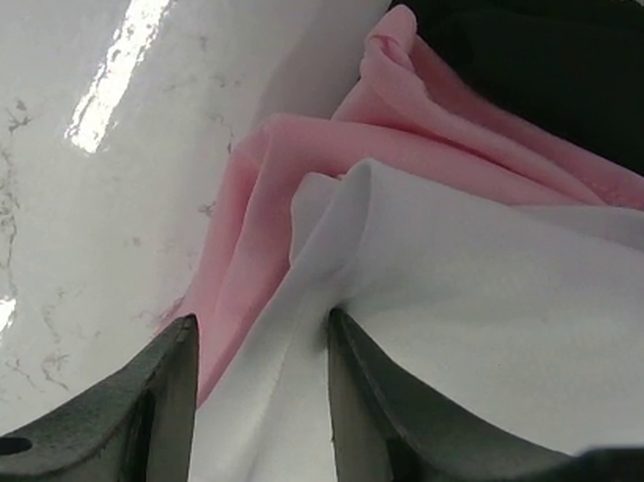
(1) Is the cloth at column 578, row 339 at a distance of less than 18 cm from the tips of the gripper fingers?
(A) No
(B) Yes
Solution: (B)
